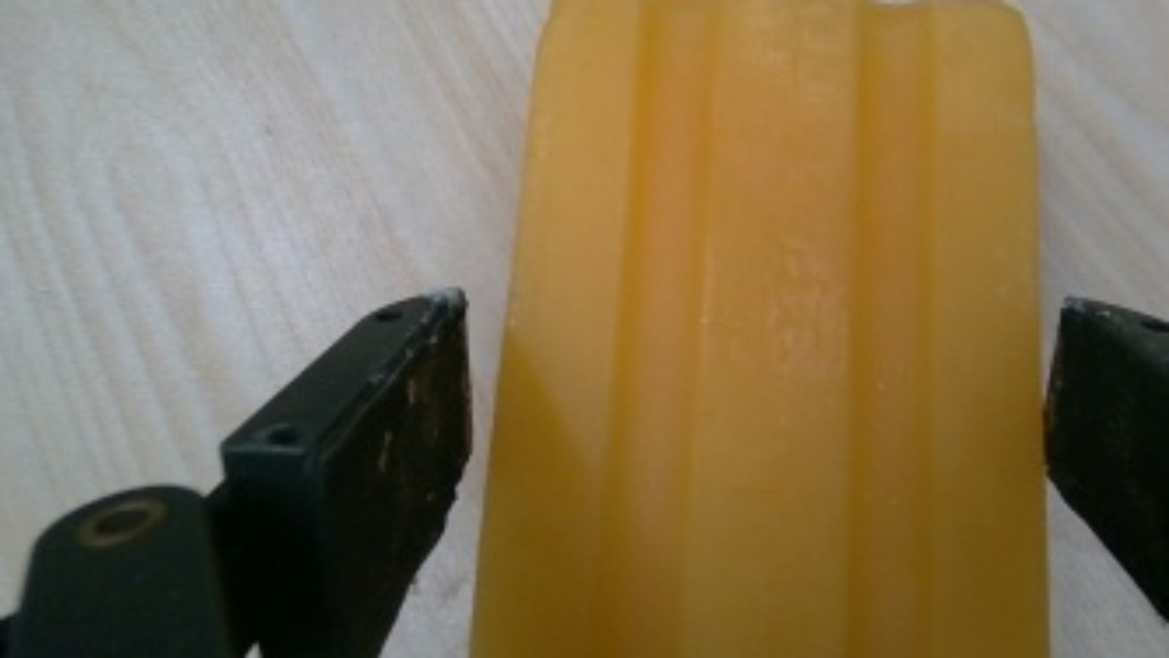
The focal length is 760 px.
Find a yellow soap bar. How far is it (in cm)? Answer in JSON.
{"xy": [771, 330], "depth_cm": 10.2}
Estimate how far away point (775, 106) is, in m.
0.107
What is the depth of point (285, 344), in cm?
12.9
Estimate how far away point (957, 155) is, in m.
0.108
